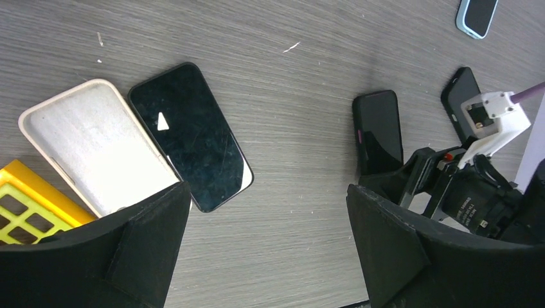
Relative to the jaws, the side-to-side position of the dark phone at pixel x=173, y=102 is 9.1cm left.
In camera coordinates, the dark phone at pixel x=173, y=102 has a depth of 26.3cm.
